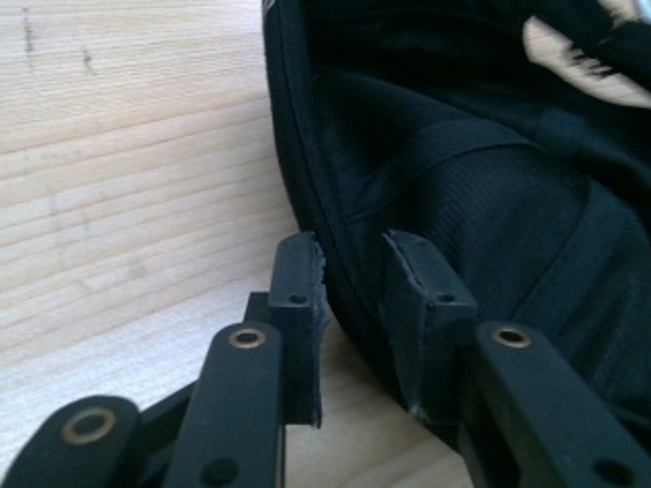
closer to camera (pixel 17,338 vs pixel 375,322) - Pixel 375,322
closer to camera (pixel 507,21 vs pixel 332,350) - Pixel 332,350
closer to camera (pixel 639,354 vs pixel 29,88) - Pixel 639,354
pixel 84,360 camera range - 12 centimeters
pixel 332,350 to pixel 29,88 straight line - 15 centimeters
